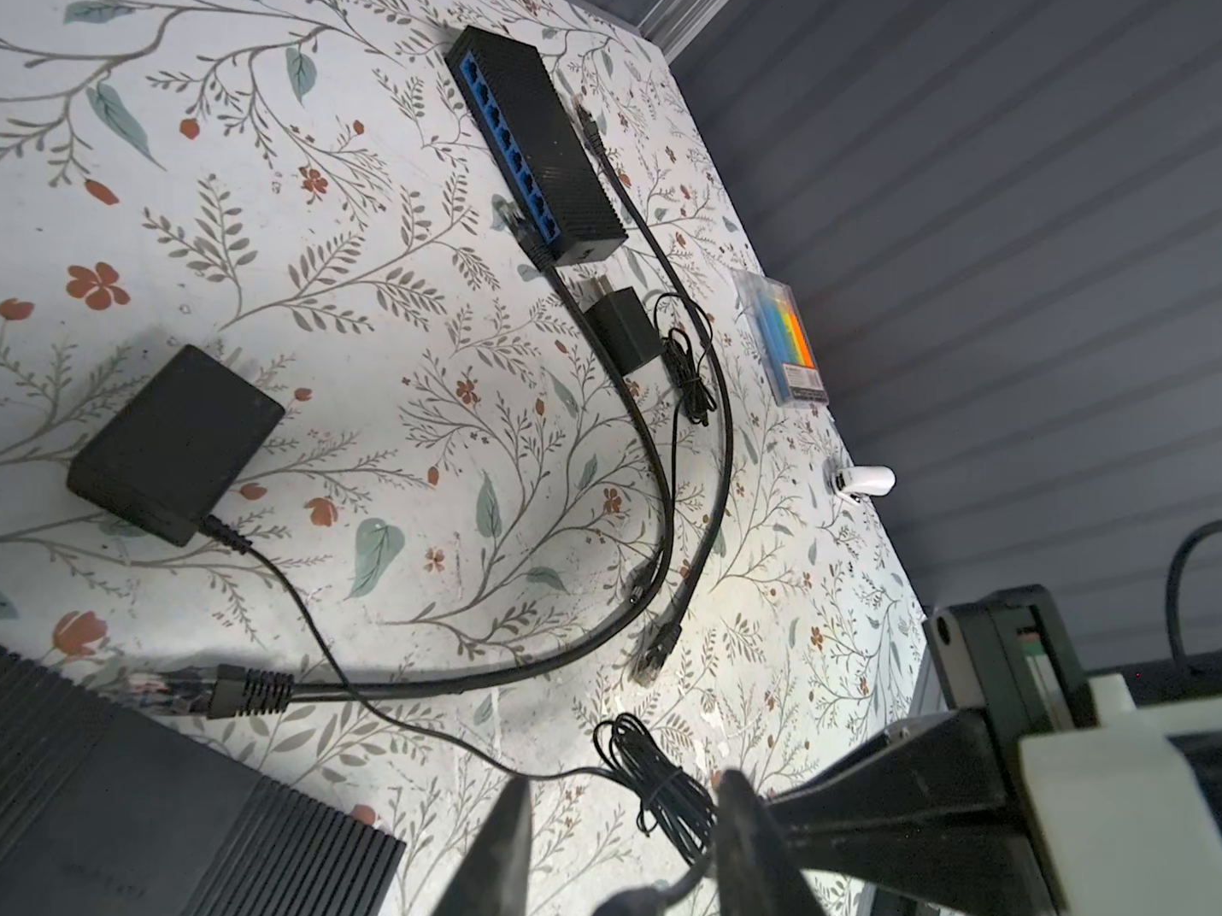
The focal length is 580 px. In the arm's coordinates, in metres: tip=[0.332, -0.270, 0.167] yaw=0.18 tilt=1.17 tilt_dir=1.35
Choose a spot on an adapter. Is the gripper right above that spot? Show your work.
Adapter: pixel (159, 466)
Going straight down, the gripper lands at: (330, 831)
Offset right in the image: about -0.074 m
Offset up in the image: about 0.088 m
Image right, in the arm's axes = (cos(yaw), sin(yaw)) = (cos(0.18), sin(0.18)) = (0.984, 0.179)
Image up, in the arm's axes = (-sin(yaw), cos(yaw)) = (-0.179, 0.984)
Move = offset right * image right + offset up * image up = -0.074 * (0.984, 0.179) + 0.088 * (-0.179, 0.984) = (-0.089, 0.073) m
Goal = tip + move = (0.332, -0.270) + (-0.089, 0.073) = (0.243, -0.197) m
Length of the move = sqrt((-0.089)^2 + 0.073^2) = 0.115 m
Lined up (within 0.02 m)? 0.115 >= 0.02, so no
